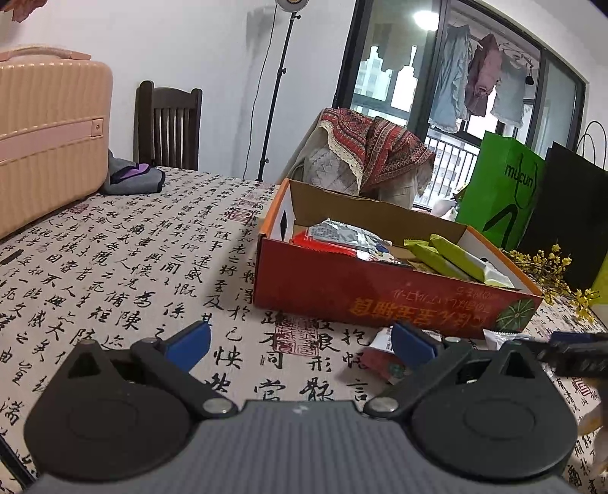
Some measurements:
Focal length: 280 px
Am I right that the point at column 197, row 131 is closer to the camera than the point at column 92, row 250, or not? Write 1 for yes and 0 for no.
0
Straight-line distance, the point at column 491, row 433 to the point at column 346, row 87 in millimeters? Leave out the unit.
2041
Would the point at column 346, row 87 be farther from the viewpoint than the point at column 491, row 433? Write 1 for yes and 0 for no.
1
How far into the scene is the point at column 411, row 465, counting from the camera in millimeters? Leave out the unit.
39
